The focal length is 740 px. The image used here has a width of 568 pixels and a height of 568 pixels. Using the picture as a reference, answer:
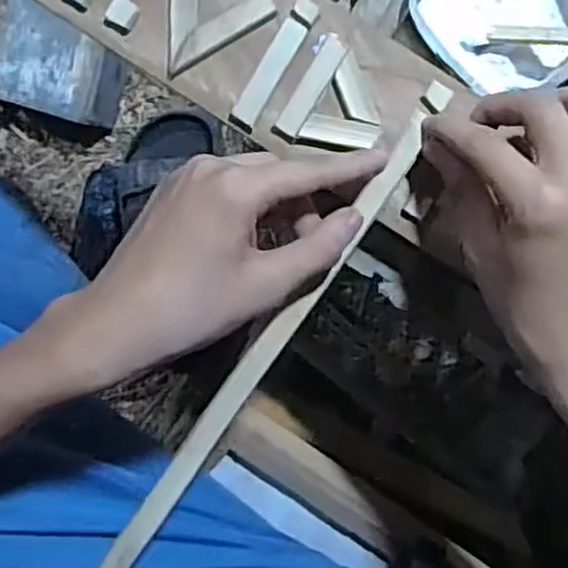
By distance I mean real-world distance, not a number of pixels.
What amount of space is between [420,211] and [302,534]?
33.7 centimetres

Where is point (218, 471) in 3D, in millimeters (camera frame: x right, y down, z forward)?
(-50, 145, 595)

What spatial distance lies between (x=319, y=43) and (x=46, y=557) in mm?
339

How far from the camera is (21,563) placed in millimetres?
455

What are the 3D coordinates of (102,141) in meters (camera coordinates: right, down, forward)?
(-0.195, -0.156, 0.797)

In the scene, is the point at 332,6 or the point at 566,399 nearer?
the point at 566,399

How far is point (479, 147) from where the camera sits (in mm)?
324

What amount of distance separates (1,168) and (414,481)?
56.2 cm

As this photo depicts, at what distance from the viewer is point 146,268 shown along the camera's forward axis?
1.063 ft

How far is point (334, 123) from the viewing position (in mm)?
380

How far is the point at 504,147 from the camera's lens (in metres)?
0.32

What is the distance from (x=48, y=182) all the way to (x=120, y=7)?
47.2 cm

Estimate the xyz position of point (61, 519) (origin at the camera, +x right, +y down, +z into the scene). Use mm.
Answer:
(-131, 138, 457)

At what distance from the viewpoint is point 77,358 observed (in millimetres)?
325

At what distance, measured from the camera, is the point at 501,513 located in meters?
0.84

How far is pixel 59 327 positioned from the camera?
0.33m

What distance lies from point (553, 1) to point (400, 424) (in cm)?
50.9

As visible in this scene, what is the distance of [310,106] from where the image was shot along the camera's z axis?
0.38m

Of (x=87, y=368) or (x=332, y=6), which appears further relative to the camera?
(x=332, y=6)

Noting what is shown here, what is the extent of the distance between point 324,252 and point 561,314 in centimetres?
11.0

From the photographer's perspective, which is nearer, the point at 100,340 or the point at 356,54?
the point at 100,340
